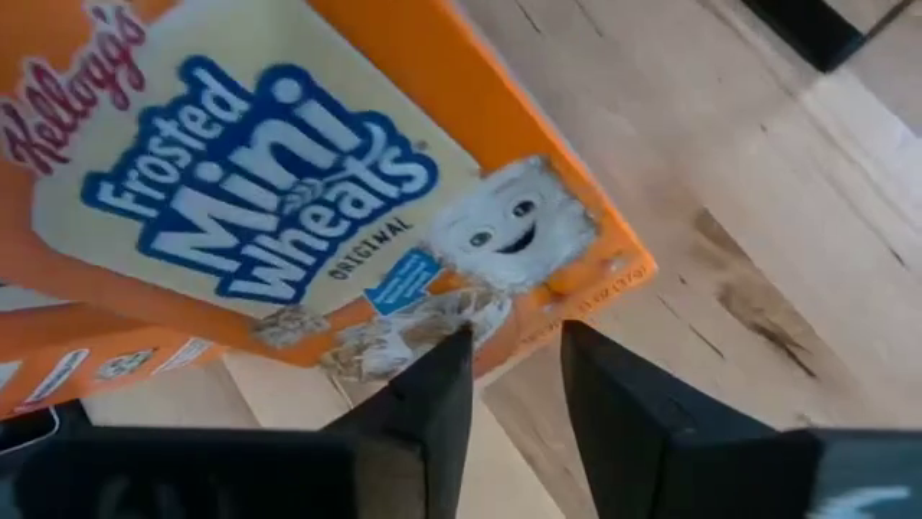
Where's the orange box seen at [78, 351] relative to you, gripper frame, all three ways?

4.3 in to the left, 0.2 in down and 0.2 in forward

